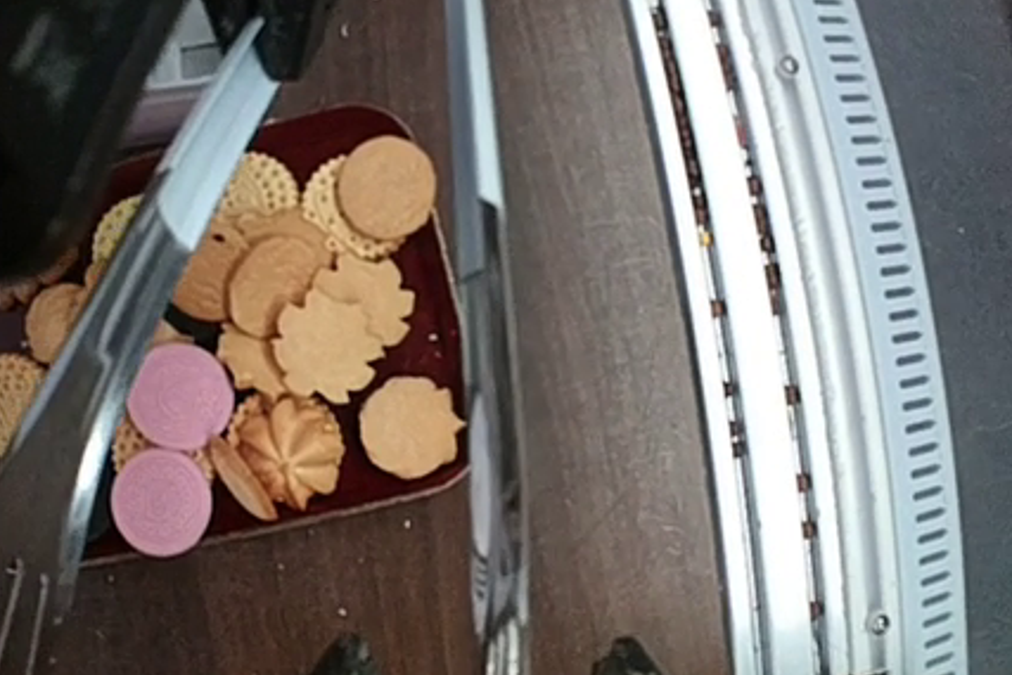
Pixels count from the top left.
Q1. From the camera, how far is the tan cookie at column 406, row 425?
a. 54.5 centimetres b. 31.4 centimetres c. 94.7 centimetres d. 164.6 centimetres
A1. b.

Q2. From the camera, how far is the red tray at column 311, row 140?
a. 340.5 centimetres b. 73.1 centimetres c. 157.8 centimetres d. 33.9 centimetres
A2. d.

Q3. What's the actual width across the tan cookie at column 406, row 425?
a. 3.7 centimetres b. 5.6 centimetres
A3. a.

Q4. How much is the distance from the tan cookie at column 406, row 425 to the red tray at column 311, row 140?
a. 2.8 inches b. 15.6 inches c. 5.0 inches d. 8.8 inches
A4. c.

